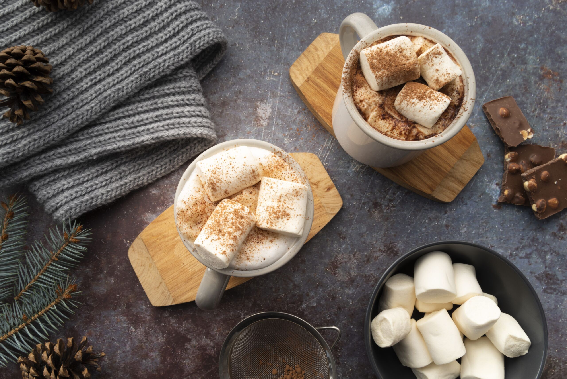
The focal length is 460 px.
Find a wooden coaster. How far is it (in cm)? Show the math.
Location: (184, 268)
Edge pixels: (138, 278), (334, 185)
Size in the image = sqrt((334 - 138)**2 + (278 - 185)**2) = 217 px
Actual size ~ 17.4 cm
Distance from the camera = focal length * actual size / size in the image = 460 * 17.4 / 217 = 36.9 cm
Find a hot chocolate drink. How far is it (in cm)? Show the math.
Location: (248, 199)
Edge pixels: (201, 256), (282, 156)
Size in the image = sqrt((282 - 201)**2 + (256 - 156)**2) = 129 px
Actual size ~ 8.2 cm
Distance from the camera = focal length * actual size / size in the image = 460 * 8.2 / 129 = 29.2 cm
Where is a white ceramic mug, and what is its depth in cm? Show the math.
Location: (223, 275)
Edge pixels: (209, 309), (270, 144)
Size in the image = sqrt((270 - 209)**2 + (309 - 144)**2) = 176 px
Actual size ~ 11.6 cm
Distance from the camera = focal length * actual size / size in the image = 460 * 11.6 / 176 = 30.3 cm
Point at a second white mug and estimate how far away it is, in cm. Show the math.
Location: (352, 118)
Edge pixels: (382, 166), (395, 24)
Size in the image = sqrt((395 - 382)**2 + (166 - 24)**2) = 143 px
Actual size ~ 9.4 cm
Distance from the camera = focal length * actual size / size in the image = 460 * 9.4 / 143 = 30.2 cm
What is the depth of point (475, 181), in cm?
38.2
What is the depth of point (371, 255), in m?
0.38
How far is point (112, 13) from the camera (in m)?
0.35
